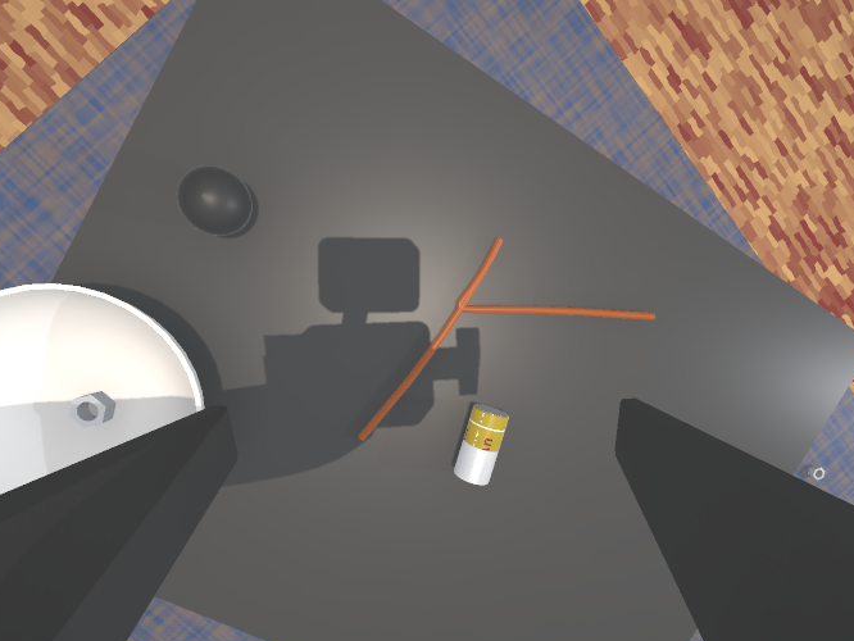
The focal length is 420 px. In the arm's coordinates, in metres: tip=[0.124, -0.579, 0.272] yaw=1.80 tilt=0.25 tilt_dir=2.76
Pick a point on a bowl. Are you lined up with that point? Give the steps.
Bowl: pixel (64, 364)
Spot straight below the gripper: (404, 348)
Gap right in the image: about -0.215 m
Gap up in the image: about -0.002 m
Image right, in the arm's axes = (cos(yaw), sin(yaw)) = (cos(1.80), sin(1.80)) = (-0.227, 0.974)
Image up, in the arm's axes = (-sin(yaw), cos(yaw)) = (-0.974, -0.227)
Move = gap right * image right + gap up * image up = -0.215 * (-0.227, 0.974) + (-0.002) * (-0.974, -0.227) = (0.051, -0.209) m
New position = tip + move = (0.124, -0.579) + (0.051, -0.209) = (0.175, -0.788) m
Distance to move = sqrt(0.051^2 + (-0.209)^2) = 0.215 m
Lined up (within 0.02 m)? 0.215 >= 0.02, so no
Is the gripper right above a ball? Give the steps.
Ball: pixel (214, 200)
Spot straight below the gripper: (404, 348)
Gap right in the image: about -0.103 m
Gap up in the image: about 0.092 m
Image right, in the arm's axes = (cos(yaw), sin(yaw)) = (cos(1.80), sin(1.80)) = (-0.227, 0.974)
Image up, in the arm's axes = (-sin(yaw), cos(yaw)) = (-0.974, -0.227)
Move = gap right * image right + gap up * image up = -0.103 * (-0.227, 0.974) + 0.092 * (-0.974, -0.227) = (-0.066, -0.121) m
New position = tip + move = (0.124, -0.579) + (-0.066, -0.121) = (0.058, -0.700) m
Distance to move = sqrt((-0.066)^2 + (-0.121)^2) = 0.138 m
Lined up (within 0.02 m)? 0.138 >= 0.02, so no
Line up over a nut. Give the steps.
Nut: pixel (86, 416)
Spot straight below the gripper: (404, 348)
Gap right in the image: about -0.203 m
Gap up in the image: about -0.035 m
Image right, in the arm's axes = (cos(yaw), sin(yaw)) = (cos(1.80), sin(1.80)) = (-0.227, 0.974)
Image up, in the arm's axes = (-sin(yaw), cos(yaw)) = (-0.974, -0.227)
Move = gap right * image right + gap up * image up = -0.203 * (-0.227, 0.974) + (-0.035) * (-0.974, -0.227) = (0.080, -0.190) m
New position = tip + move = (0.124, -0.579) + (0.080, -0.190) = (0.204, -0.769) m
Distance to move = sqrt(0.080^2 + (-0.190)^2) = 0.206 m
Lined up before moving (within 0.02 m)? 0.206 >= 0.02, so no
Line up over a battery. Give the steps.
Battery: pixel (481, 444)
Spot straight below the gripper: (404, 348)
Gap right in the image: about 0.050 m
Gap up in the image: about -0.064 m
Image right, in the arm's axes = (cos(yaw), sin(yaw)) = (cos(1.80), sin(1.80)) = (-0.227, 0.974)
Image up, in the arm's axes = (-sin(yaw), cos(yaw)) = (-0.974, -0.227)
Move = gap right * image right + gap up * image up = 0.050 * (-0.227, 0.974) + (-0.064) * (-0.974, -0.227) = (0.051, 0.063) m
New position = tip + move = (0.124, -0.579) + (0.051, 0.063) = (0.175, -0.516) m
Distance to move = sqrt(0.051^2 + 0.063^2) = 0.081 m
Lined up before moving (within 0.02 m)? 0.081 >= 0.02, so no
